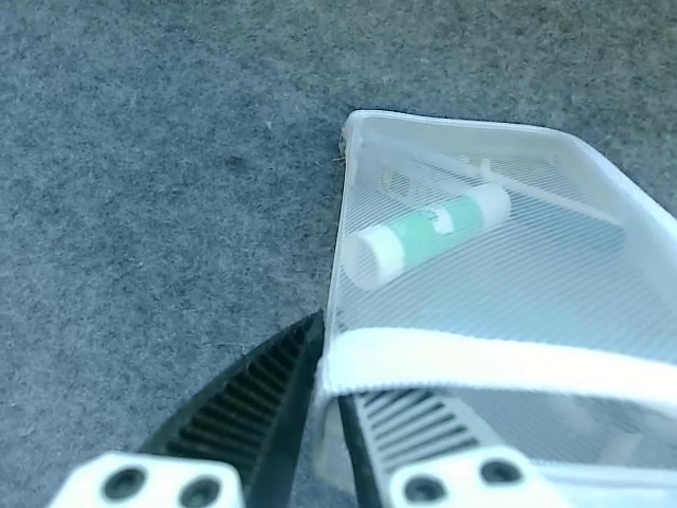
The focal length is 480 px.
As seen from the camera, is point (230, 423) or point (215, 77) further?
point (215, 77)

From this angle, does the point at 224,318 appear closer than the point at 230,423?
No

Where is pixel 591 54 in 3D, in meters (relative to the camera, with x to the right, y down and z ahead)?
(0.145, -0.114, 0.274)

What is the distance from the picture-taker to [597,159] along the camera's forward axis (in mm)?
253

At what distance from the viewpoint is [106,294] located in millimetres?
273

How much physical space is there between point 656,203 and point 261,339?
212 mm

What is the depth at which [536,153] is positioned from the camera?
25.7cm

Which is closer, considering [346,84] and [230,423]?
[230,423]

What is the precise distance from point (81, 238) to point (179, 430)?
228 mm

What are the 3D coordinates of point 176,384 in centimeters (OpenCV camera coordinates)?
(-8.9, 7.1, 26.2)

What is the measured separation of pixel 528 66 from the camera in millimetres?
275

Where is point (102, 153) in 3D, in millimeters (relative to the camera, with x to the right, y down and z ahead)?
(-141, -60, 286)

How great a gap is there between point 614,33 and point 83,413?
0.37 m

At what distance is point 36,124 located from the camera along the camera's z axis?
29.2 cm

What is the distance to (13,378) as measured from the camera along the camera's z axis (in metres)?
0.27

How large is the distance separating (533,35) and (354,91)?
108 mm

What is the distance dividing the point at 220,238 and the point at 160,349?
7.0cm

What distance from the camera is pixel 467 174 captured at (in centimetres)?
25.5

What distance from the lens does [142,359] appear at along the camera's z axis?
0.870 ft

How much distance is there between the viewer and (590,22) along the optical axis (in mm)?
277

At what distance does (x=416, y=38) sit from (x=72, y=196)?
0.22 meters
